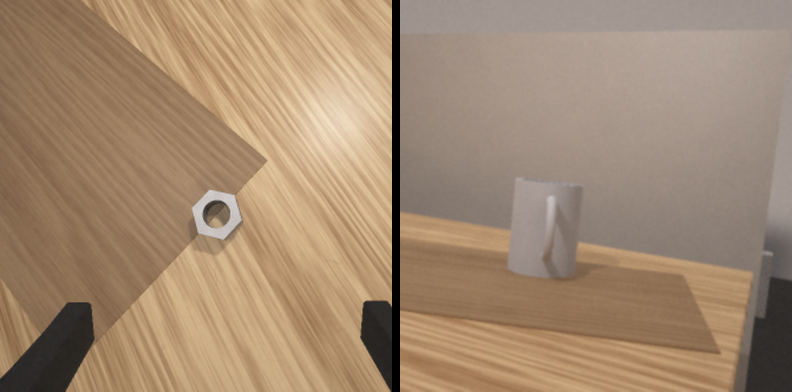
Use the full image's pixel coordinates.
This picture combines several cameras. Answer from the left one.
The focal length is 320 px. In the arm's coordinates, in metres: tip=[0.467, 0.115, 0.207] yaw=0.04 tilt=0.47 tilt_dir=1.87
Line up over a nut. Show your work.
Nut: at (208, 205)
Going straight down, the gripper lands at: (255, 280)
Error right in the picture ≈ -0.039 m
Error up in the picture ≈ 0.063 m
Picture right, in the arm's axes = (cos(yaw), sin(yaw)) = (cos(0.04), sin(0.04)) = (0.999, 0.040)
Picture up, in the arm's axes = (-sin(yaw), cos(yaw)) = (-0.040, 0.999)
Move = error right × picture right + error up × picture up = -0.039 × (0.999, 0.040) + 0.063 × (-0.040, 0.999) = (-0.041, 0.061) m
Target = tip + move = (0.467, 0.115) + (-0.041, 0.061) = (0.426, 0.176) m
Length of the move = √((-0.041)² + 0.061²) = 0.073 m
Already lined up (within 0.02 m)? 0.073 ≥ 0.02, so no
